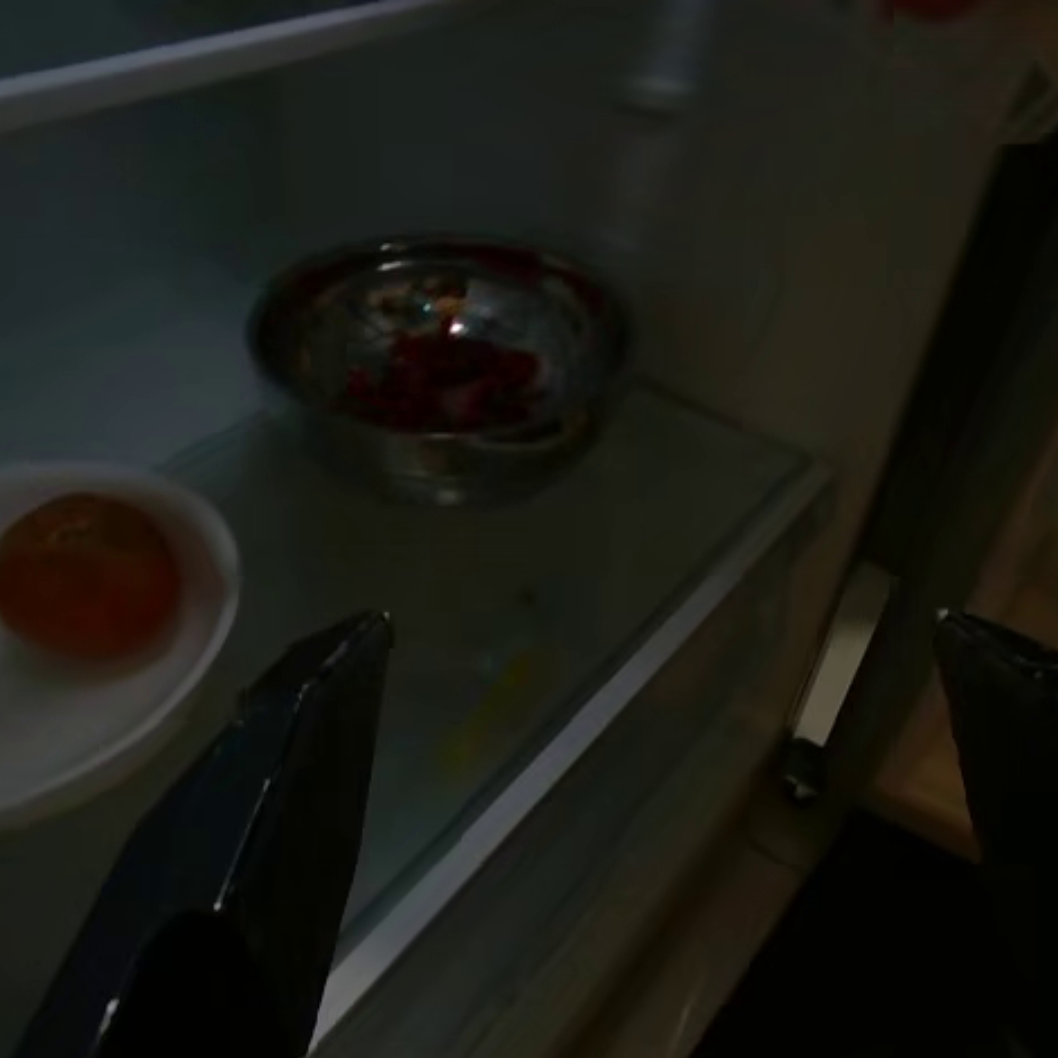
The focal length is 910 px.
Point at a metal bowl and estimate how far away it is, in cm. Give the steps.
Position in the image: (338, 320)
Opposite edges: (259, 370), (620, 370)
Span in the image = 620 - 259 = 361 px
Real span: about 16.3 cm
Depth = focal length * real span / span in the image = 910 * 16.3 / 361 = 41.1 cm
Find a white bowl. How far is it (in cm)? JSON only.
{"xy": [3, 732], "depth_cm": 29.7}
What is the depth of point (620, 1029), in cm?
55.0
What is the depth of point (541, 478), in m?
0.425
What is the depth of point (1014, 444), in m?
0.432
